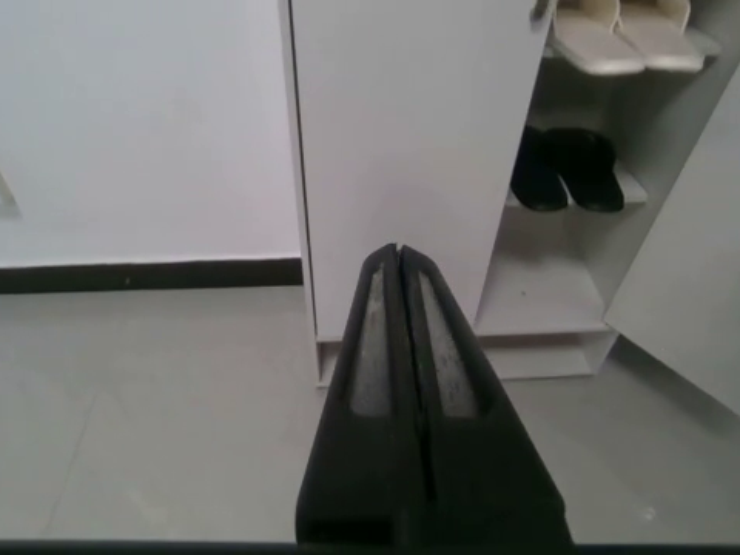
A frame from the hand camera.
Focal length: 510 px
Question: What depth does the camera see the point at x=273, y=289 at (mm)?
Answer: 1105 mm

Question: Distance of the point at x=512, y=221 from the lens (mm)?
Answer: 1058 mm

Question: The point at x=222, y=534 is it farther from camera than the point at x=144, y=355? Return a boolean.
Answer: false

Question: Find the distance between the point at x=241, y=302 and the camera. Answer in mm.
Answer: 1075 mm

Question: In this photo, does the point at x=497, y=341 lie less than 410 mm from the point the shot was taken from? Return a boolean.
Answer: false

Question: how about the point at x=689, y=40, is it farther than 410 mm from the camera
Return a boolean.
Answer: true

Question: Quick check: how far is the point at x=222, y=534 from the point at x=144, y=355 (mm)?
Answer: 402 mm

